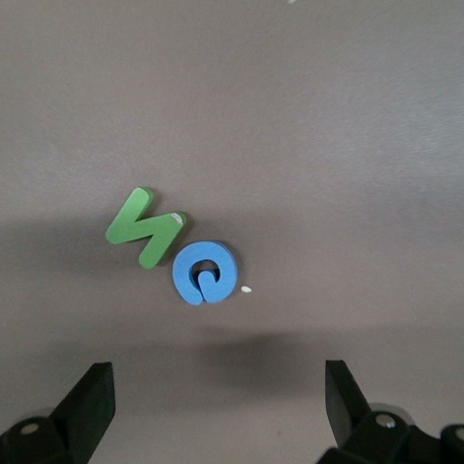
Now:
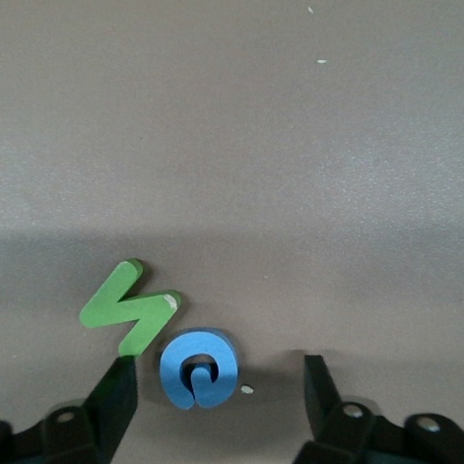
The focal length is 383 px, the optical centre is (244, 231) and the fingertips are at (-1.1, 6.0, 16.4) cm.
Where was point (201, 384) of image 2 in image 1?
[207, 284]
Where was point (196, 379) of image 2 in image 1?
[202, 280]
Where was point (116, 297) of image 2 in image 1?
[133, 217]
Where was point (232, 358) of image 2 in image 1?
[231, 262]
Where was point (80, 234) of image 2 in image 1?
[100, 170]
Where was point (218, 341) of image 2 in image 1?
[218, 249]
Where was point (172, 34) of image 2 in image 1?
out of view
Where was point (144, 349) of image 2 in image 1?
[159, 258]
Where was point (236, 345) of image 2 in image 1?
[234, 253]
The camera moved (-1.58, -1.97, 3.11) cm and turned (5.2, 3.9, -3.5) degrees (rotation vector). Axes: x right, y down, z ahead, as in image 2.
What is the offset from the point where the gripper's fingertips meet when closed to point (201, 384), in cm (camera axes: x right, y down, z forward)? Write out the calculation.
In image 1: (207, 284)
Lens distortion: small
Corrected for the turn = (207, 284) rotated by (-5.2, -3.9, 3.5) degrees = (175, 317)
Shift in y = 317 - 384 = -67 px
Pixels from centre = 317 - 231 = 86 px
Depth = (focal length × move down - pixels from centre × move ahead) / shift = (383 × (-1.97) - 86 × 3.11) / (-67) = (-754.51 - 267.46) / (-67) = -1021.97 / (-67) = 15.3 cm
Right of the camera = (x - centre x) × depth / focal length = (201 - 244) × 15.3 / 383 = -1.7 cm
Down from the camera = (y - centre y) × depth / focal length = (384 - 231) × 15.3 / 383 = 6.1 cm
Offset = (right, down, depth) - fingertips = (-1.7, 6.1, 15.3) - (-1.1, 6.0, 16.4) = (-0.6, 0.1, -1.1) cm
If I closed now, would that point be between the fingertips? yes
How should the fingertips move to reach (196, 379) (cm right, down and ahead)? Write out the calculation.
In image 1: (202, 280)
Lens distortion: small
Corrected for the turn = (202, 280) rotated by (-5.2, -3.9, 3.5) degrees = (170, 313)
Shift in y = 313 - 379 = -66 px
Pixels from centre = 313 - 231 = 82 px
Depth = (focal length × move down - pixels from centre × move ahead) / shift = (383 × (-1.97) - 82 × 3.11) / (-66) = (-754.51 - 255.02) / (-66) = -1009.53 / (-66) = 15.3 cm
Right of the camera = (x - centre x) × depth / focal length = (196 - 244) × 15.3 / 383 = -1.9 cm
Down from the camera = (y - centre y) × depth / focal length = (379 - 231) × 15.3 / 383 = 5.9 cm
Offset = (right, down, depth) - fingertips = (-1.9, 5.9, 15.3) - (-1.1, 6.0, 16.4) = (-0.8, -0.1, -1.1) cm
If I closed now, would that point be between the fingertips? yes
